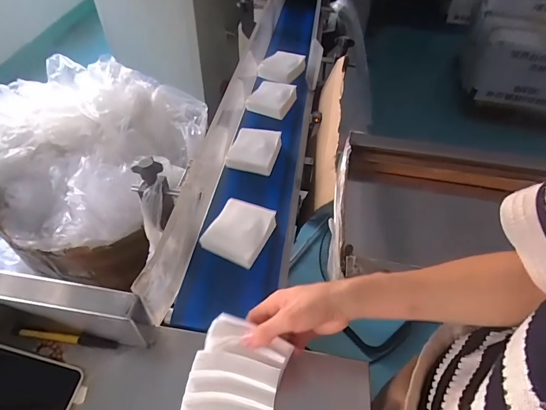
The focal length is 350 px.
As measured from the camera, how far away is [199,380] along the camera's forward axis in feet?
1.243

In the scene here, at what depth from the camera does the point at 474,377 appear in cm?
36.9

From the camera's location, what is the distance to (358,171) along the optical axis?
68.4cm

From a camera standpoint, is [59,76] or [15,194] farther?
[59,76]

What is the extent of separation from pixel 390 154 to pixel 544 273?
14.75 inches

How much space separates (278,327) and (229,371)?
0.228 feet

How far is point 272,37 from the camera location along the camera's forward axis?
1.276 metres

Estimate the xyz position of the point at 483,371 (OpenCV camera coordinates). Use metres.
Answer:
(0.220, 0.174, 0.370)

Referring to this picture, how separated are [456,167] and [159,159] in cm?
68.6

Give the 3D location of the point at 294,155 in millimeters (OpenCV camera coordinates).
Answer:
(46, -108, 777)

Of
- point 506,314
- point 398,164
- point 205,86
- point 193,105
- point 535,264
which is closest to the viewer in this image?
point 535,264

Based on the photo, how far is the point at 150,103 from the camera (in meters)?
1.088

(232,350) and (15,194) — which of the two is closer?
(232,350)

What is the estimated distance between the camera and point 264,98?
0.848m

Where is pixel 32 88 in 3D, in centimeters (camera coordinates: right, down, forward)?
(-75.2, -36.5, 110.7)

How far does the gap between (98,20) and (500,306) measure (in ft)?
8.012

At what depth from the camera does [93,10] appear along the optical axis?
6.676 feet

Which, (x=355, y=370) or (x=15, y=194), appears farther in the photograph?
(x=15, y=194)

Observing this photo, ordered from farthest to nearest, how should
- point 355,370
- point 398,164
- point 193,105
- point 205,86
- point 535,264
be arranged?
point 205,86, point 193,105, point 398,164, point 355,370, point 535,264

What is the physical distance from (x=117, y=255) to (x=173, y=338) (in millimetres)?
490

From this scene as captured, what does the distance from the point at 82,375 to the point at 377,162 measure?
570 millimetres

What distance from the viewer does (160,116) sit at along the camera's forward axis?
3.580 feet

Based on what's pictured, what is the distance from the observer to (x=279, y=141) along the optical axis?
74.1cm
